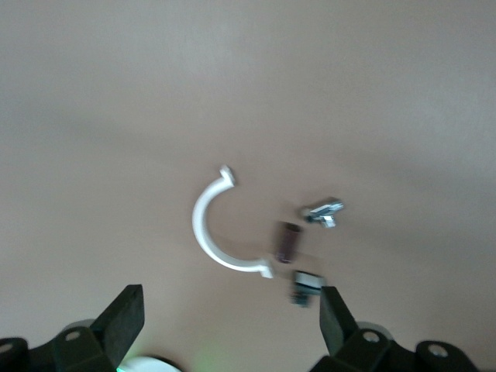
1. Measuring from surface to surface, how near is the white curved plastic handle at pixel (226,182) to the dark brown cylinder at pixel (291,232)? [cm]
1.7 cm.
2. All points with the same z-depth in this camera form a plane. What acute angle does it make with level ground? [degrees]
18 degrees.
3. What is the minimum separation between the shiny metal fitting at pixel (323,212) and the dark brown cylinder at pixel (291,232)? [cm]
1.5 cm.
